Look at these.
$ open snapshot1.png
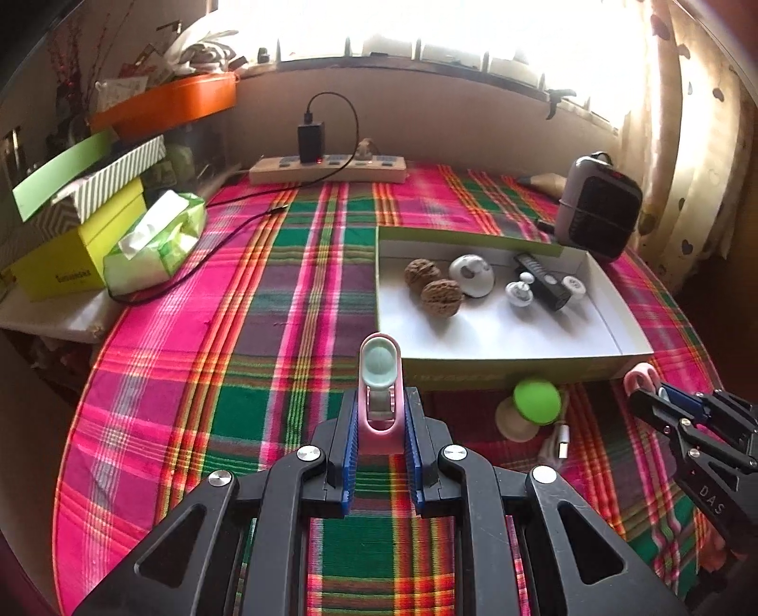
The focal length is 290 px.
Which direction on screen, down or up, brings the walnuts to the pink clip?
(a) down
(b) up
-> (a)
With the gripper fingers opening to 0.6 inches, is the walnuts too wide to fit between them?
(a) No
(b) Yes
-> (b)
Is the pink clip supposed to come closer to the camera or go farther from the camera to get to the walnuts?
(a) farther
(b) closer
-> (a)
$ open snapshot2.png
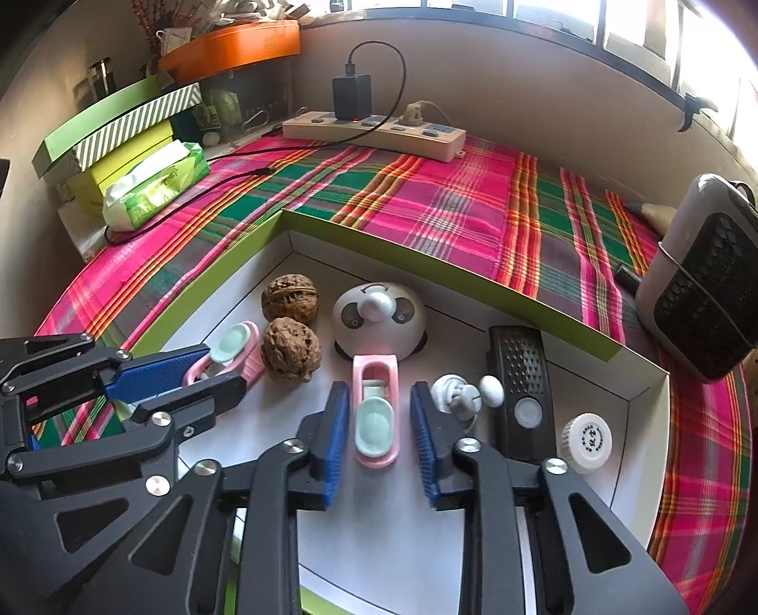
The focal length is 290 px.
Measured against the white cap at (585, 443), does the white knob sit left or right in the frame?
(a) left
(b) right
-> (a)
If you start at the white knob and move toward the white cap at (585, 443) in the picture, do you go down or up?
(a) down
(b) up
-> (a)
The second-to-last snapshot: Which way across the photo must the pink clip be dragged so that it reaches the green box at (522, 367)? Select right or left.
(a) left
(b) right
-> (b)
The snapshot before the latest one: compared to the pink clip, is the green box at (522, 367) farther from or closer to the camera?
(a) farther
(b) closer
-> (a)
